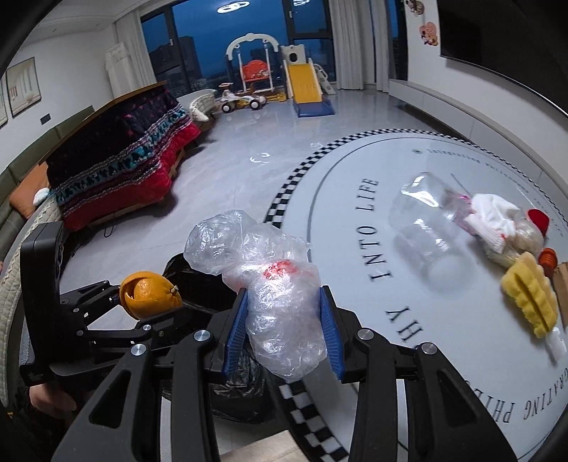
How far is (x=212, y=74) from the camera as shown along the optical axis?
8.086ft

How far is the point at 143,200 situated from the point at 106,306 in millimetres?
1039

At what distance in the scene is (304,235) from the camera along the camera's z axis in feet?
0.85

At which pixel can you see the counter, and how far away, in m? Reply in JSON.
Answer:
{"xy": [355, 284], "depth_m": 0.205}

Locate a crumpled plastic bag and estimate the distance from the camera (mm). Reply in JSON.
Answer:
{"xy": [280, 302], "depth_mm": 105}

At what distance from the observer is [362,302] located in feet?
0.63

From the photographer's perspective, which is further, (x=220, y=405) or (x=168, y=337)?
(x=220, y=405)

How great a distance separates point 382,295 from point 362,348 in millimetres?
140

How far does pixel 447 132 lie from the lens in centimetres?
151.2

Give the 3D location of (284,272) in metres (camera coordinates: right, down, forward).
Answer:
(0.000, 0.017, 0.116)

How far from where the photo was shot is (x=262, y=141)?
59.37 inches

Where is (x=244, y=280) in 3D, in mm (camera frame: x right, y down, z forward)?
(-23, 23, 120)

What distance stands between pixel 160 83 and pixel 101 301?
152.3 centimetres

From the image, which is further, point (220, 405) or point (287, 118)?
point (287, 118)

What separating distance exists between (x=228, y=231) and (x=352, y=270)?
14.0 cm

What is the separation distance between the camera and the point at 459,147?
403mm

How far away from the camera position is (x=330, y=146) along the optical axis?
1.356 ft

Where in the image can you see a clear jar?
[422, 227]

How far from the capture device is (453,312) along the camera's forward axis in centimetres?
16.4

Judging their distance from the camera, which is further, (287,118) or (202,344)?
(287,118)
